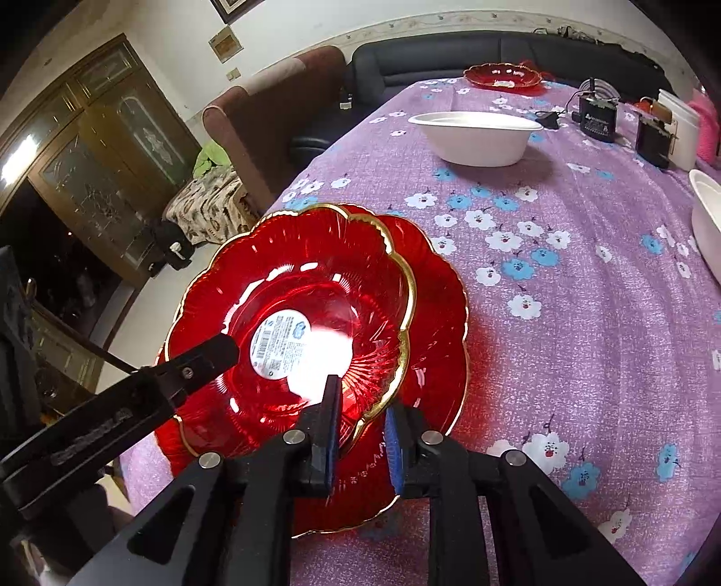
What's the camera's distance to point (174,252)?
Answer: 75.7 in
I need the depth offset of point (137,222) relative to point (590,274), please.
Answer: 77.1 in
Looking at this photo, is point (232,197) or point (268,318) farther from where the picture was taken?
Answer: point (232,197)
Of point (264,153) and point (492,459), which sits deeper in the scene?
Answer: point (264,153)
